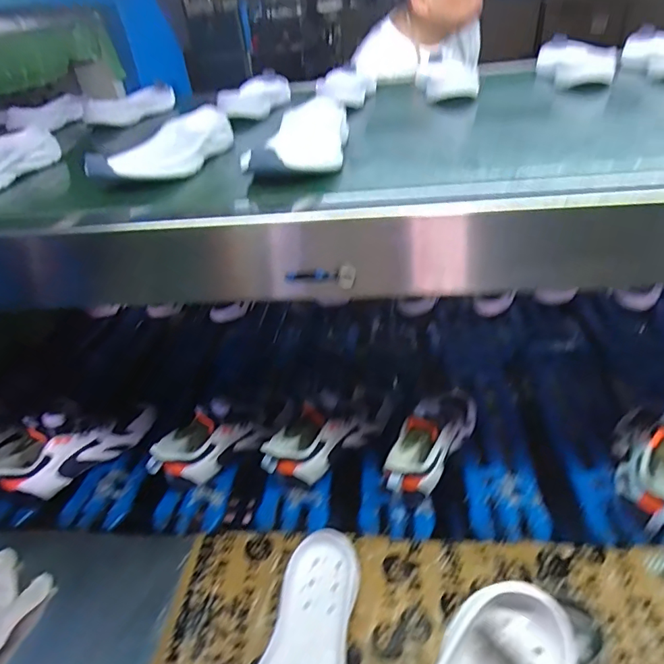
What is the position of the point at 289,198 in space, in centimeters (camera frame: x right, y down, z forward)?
(-3.9, -12.3, 44.2)

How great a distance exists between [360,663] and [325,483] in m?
0.24

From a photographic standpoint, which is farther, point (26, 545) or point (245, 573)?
point (26, 545)

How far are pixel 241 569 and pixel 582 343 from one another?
0.68m

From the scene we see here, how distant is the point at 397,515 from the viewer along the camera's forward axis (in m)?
0.60

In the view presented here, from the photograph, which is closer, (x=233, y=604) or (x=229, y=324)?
(x=233, y=604)

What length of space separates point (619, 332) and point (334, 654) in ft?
2.45

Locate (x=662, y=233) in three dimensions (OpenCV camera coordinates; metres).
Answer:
(0.614, -0.182, 0.888)

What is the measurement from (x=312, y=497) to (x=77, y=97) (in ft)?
2.83

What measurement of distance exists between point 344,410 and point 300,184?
33.7 cm

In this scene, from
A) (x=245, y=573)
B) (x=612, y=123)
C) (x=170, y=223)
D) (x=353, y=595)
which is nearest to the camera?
(x=170, y=223)

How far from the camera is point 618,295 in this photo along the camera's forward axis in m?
0.93

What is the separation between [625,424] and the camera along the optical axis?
0.67 meters

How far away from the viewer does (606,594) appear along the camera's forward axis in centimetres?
48.0

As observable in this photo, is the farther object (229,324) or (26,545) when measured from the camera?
(229,324)

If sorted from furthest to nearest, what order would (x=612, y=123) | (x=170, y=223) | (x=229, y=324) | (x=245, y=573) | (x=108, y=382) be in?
(x=229, y=324)
(x=108, y=382)
(x=612, y=123)
(x=245, y=573)
(x=170, y=223)

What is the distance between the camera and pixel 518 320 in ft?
3.03

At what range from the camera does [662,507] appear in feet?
1.68

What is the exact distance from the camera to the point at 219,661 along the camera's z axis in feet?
1.55

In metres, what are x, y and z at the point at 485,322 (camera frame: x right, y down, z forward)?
(0.300, -0.019, 0.932)

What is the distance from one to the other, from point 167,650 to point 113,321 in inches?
28.83

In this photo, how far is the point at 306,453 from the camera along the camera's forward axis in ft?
2.08

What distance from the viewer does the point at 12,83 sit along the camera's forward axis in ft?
2.36
